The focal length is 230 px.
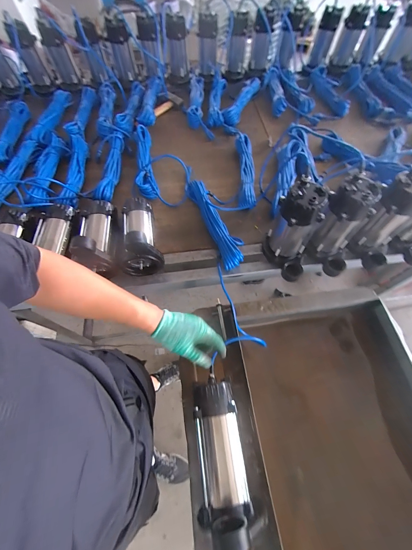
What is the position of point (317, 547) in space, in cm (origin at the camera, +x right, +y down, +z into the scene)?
(24.5, 59.8, 50.4)

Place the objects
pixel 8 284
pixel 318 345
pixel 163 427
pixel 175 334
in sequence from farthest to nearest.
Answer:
pixel 163 427 > pixel 318 345 > pixel 175 334 > pixel 8 284

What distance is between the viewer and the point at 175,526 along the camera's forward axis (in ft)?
3.33

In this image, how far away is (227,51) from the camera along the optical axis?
1.03 metres

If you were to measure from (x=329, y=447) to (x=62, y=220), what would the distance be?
3.317ft

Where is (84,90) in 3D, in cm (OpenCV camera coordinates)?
(-53.6, -81.2, 101.0)

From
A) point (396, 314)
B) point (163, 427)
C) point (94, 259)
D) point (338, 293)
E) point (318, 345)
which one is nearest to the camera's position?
point (94, 259)

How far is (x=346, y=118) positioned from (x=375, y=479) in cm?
128.3

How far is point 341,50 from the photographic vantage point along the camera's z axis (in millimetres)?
1091

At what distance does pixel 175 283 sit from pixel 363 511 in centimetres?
72.3

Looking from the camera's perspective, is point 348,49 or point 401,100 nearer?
point 401,100

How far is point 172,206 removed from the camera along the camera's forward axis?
2.645 ft

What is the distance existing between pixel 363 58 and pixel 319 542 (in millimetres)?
1825

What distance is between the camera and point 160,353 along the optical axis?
1.34 m

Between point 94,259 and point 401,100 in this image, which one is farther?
point 401,100

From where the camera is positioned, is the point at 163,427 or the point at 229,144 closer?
the point at 229,144

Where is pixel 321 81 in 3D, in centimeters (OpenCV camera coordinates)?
(53.6, -89.7, 106.3)

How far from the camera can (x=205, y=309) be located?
0.64m

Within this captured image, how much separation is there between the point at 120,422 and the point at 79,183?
2.621ft

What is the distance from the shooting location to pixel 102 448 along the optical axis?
0.29 m

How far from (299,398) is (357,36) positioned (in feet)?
5.14

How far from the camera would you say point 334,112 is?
1015 millimetres

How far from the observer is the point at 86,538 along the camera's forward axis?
0.24 metres
